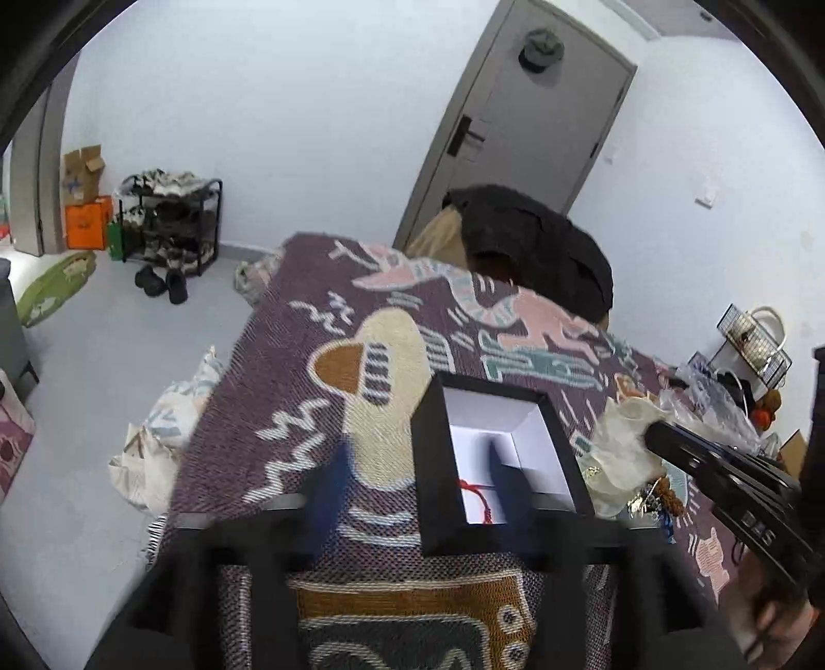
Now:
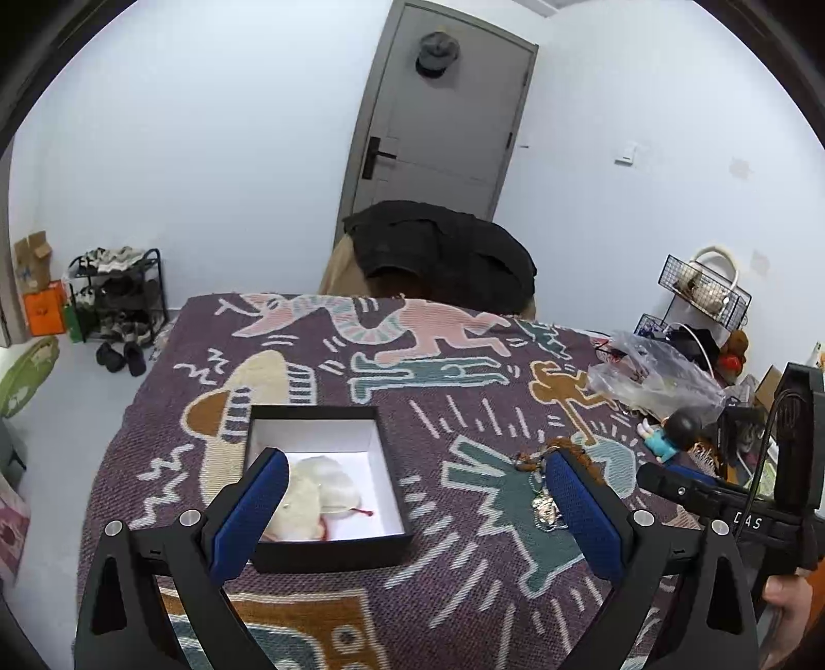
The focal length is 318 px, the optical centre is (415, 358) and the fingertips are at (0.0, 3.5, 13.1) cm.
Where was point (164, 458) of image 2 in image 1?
[291, 413]
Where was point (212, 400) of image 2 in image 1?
[344, 351]
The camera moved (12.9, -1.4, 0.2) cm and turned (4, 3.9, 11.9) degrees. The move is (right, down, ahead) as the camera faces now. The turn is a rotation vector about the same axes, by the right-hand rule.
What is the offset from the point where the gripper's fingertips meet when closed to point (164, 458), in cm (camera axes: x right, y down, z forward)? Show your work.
Match in image 1: (291, 413)
Lens distortion: too large to triangulate
Depth: about 20.6 cm
Right of the camera: about -22.3 cm
Down from the camera: about 8.9 cm
Offset = (right, down, depth) - fingertips = (-22.3, 8.9, 20.6) - (0.0, 3.5, 13.1) = (-22.3, 5.4, 7.5) cm
If I closed now, would that point be between the fingertips? no
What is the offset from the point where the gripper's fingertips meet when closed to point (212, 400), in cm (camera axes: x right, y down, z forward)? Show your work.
Match in image 1: (344, 351)
Lens distortion: too large to triangulate
Depth: about 28.2 cm
Right of the camera: about -21.2 cm
Down from the camera: about 4.3 cm
Offset = (right, down, depth) - fingertips = (-21.2, 4.3, 28.2) - (0.0, 3.5, 13.1) = (-21.2, 0.8, 15.1) cm
If I closed now, would that point be between the fingertips? no
